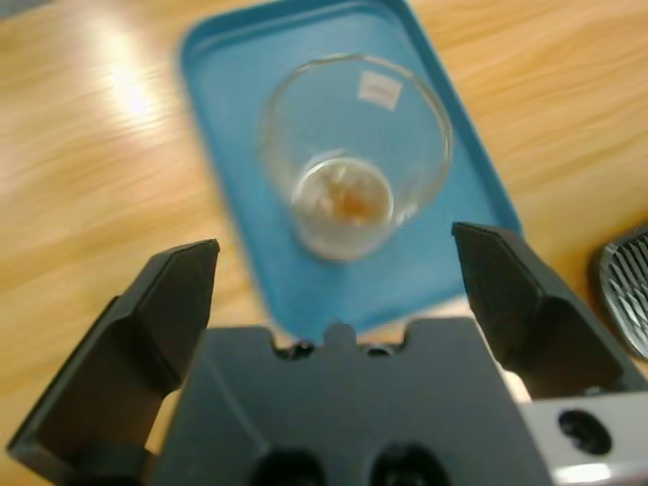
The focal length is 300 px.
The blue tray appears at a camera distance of 210 millimetres.
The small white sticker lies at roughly 211 millimetres from the camera.
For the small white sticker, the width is 28 millimetres.
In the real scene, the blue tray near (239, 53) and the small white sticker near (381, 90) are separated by 103 millimetres, point to point.
